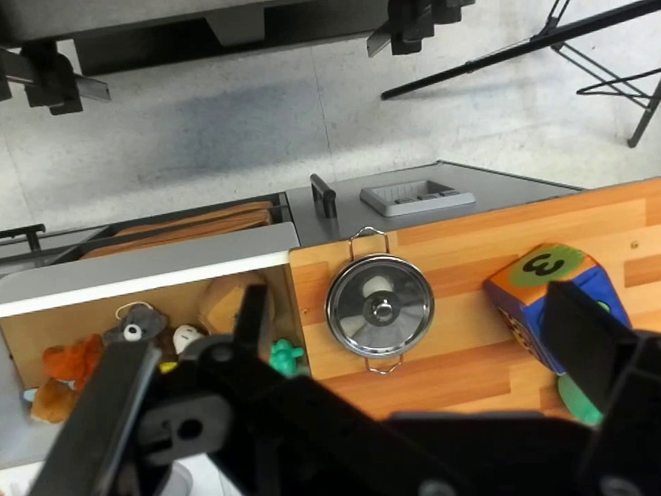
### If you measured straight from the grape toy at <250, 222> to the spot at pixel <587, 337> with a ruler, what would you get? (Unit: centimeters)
Grape toy not found.

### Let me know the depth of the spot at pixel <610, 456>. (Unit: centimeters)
About 7.4 centimetres.

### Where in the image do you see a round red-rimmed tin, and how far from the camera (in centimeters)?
No round red-rimmed tin in view.

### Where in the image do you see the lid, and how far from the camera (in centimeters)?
<381, 308>, 47.6 centimetres

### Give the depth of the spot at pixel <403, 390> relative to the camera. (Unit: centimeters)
About 52.6 centimetres.

